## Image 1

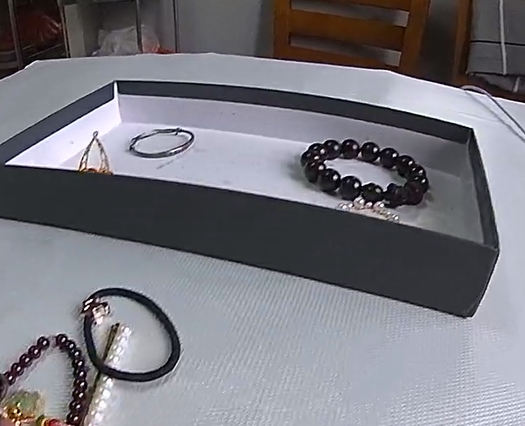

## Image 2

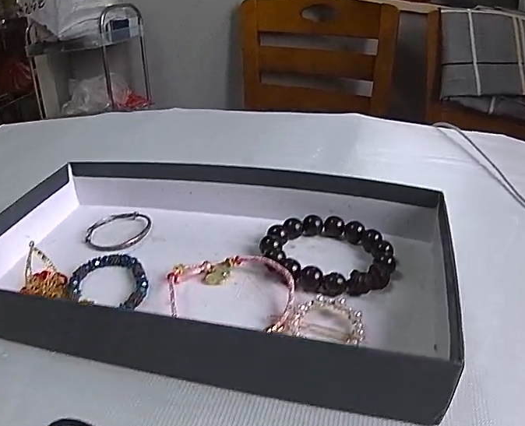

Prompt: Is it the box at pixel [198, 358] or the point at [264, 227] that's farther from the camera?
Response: point at [264, 227]

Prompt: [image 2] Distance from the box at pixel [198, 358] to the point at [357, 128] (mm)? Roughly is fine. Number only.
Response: 421

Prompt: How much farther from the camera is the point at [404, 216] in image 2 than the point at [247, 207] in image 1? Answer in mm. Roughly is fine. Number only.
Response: 106

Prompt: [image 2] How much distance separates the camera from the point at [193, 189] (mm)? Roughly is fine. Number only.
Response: 361

